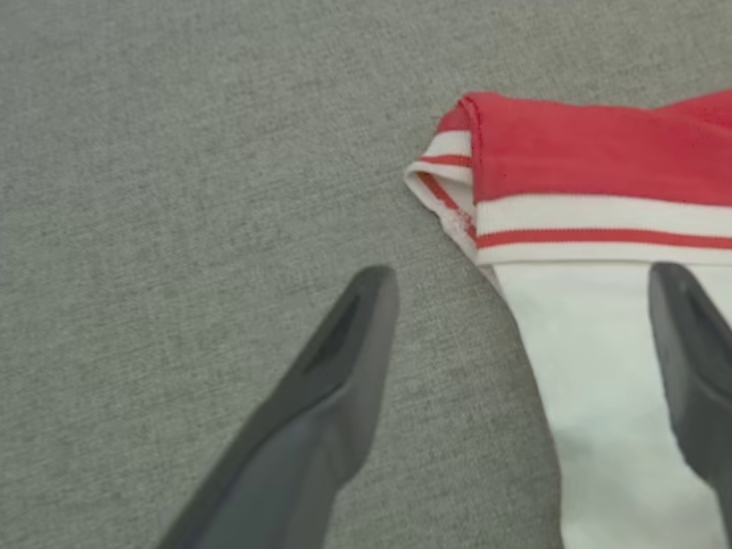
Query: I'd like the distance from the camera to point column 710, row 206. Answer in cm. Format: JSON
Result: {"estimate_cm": 15.8}
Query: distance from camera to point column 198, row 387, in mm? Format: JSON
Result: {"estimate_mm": 182}
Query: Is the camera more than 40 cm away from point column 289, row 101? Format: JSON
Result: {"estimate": false}
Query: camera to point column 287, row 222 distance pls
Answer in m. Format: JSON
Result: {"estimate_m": 0.194}
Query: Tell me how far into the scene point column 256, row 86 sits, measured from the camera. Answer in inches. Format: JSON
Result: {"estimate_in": 8.5}
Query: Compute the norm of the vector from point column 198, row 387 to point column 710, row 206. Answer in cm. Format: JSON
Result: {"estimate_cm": 14.4}
